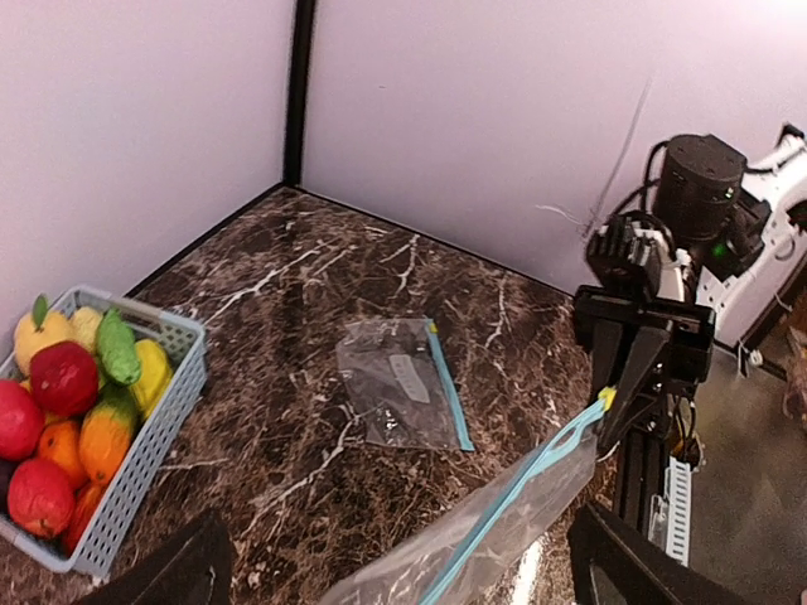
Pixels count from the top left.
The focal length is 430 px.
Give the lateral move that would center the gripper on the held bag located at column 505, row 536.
1.9 inches to the right
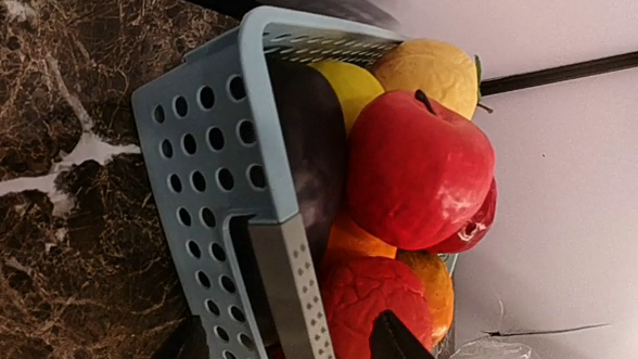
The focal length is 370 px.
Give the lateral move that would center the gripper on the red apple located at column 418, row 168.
2.0 inches to the right
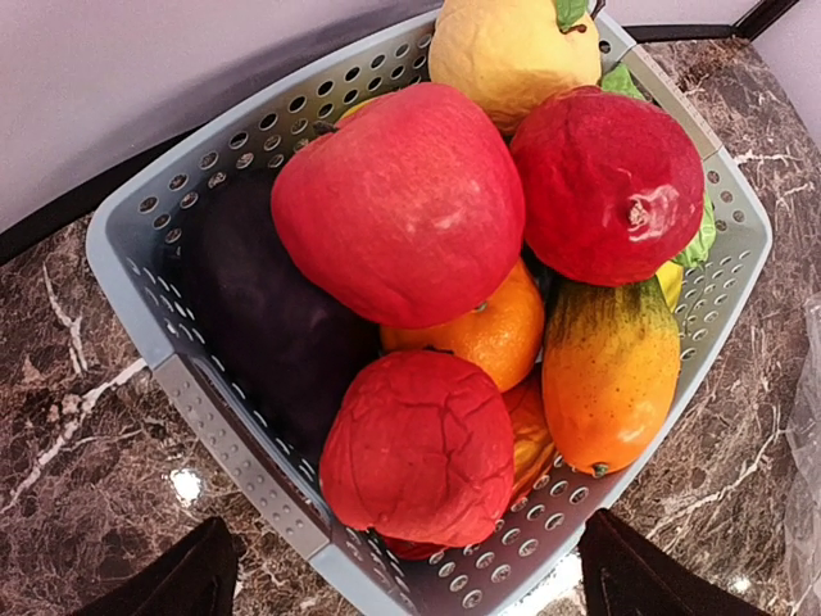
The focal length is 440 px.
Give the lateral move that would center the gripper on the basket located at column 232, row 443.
2.2 inches to the left
